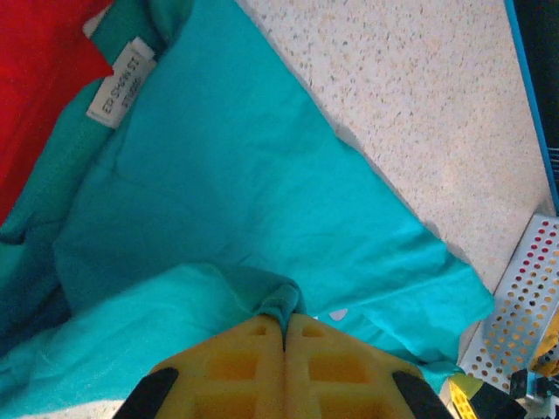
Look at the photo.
Give me the depth of the spot at pixel <10, 190>. Measure in centimetres. Round it. Number only.
13
Work out how far the spot at pixel <558, 88> is from the camera's viewpoint. Measure in centimetres. Round it. Number only.
45
Depth estimate for the spot at pixel <186, 236>, please. Measure in centimetres. Round it. Number only.
20
